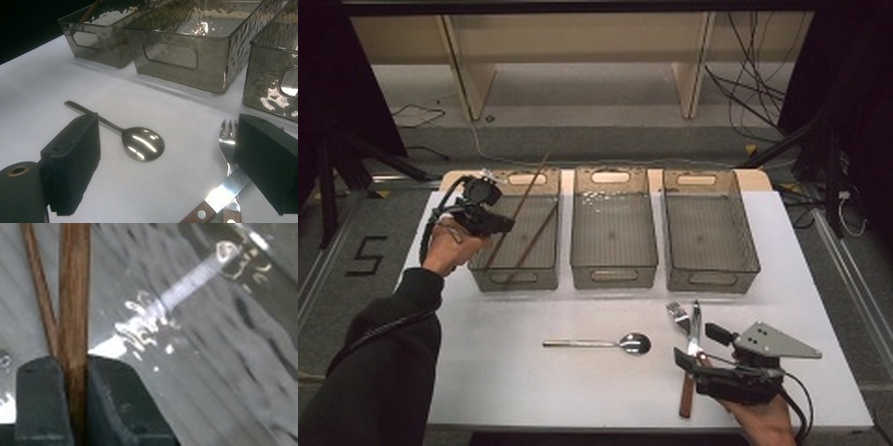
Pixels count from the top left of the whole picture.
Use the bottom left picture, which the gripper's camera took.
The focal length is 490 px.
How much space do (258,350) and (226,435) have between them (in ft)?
0.14

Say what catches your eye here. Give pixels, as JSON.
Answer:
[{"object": "chopstick", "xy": [73, 251]}]

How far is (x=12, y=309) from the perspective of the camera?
0.22 m

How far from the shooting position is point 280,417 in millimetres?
209

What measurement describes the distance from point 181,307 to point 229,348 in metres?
0.03

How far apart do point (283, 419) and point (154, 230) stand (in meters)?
0.09

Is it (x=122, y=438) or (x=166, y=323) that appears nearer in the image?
(x=122, y=438)

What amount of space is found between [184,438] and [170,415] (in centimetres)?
1.1

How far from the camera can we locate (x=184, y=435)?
0.693 ft

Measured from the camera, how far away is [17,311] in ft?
0.71

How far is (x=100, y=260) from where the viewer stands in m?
0.23

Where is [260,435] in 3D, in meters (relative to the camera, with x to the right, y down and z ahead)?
(0.045, 0.043, 0.218)

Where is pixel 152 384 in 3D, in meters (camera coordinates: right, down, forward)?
(0.001, 0.021, 0.217)

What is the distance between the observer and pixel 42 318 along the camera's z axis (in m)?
0.22

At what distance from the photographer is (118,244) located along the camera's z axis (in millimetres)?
233

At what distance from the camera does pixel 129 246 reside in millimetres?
226
